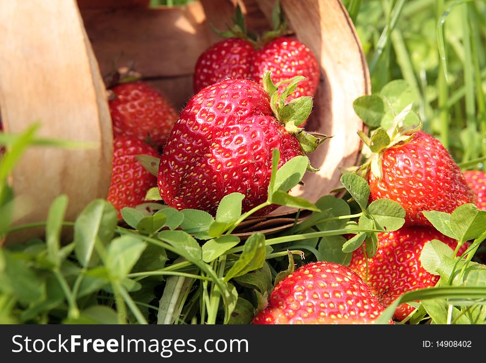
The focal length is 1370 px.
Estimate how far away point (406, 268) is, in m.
0.46
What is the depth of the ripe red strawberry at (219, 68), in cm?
49.6
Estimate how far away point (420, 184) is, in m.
0.46
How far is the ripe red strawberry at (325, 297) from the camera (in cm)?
41.9
